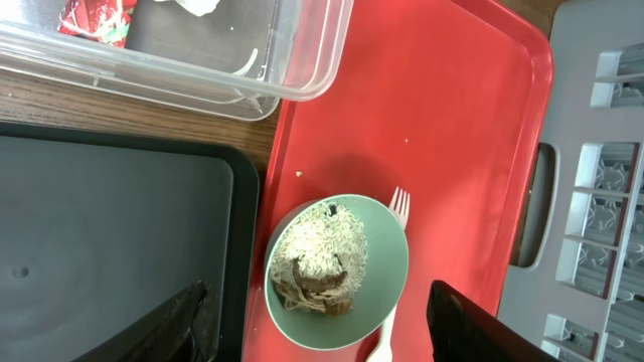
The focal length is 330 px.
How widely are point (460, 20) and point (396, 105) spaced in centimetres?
11.2

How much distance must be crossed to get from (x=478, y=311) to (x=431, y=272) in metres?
0.286

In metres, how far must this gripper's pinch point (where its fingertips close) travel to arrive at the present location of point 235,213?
0.160

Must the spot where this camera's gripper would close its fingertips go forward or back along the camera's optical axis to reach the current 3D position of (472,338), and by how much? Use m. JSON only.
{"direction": "back", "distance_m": 0.028}

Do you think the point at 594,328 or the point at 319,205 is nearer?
the point at 319,205

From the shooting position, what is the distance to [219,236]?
24.4 cm

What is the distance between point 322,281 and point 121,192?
0.156 m

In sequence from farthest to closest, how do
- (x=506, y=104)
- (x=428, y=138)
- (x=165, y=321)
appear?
(x=506, y=104)
(x=428, y=138)
(x=165, y=321)

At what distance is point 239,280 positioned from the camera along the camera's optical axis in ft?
0.762

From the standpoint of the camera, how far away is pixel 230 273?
0.804 ft

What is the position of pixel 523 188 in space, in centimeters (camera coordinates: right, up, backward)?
(22.9, -0.7, -36.9)

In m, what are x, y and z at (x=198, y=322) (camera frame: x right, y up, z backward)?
(-0.032, -0.036, -0.084)

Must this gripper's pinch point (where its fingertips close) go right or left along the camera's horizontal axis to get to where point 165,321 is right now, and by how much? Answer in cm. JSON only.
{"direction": "left", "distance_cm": 3.2}

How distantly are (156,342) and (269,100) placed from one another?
0.198 meters

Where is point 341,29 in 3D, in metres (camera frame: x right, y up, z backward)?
(0.009, 0.074, -0.158)

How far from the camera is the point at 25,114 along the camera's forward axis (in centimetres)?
19.1

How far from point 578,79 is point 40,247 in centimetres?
50.0

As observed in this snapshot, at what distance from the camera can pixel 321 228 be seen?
26.3 cm

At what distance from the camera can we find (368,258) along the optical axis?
0.285 metres

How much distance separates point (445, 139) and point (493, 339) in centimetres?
28.9

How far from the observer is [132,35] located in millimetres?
206

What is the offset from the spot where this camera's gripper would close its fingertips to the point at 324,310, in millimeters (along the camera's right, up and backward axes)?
(3, -70, -168)

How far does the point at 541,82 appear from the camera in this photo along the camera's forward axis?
36.4 cm

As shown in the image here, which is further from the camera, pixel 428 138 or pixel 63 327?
pixel 428 138

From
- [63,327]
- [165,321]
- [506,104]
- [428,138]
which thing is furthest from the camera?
[506,104]

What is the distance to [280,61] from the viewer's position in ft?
0.786
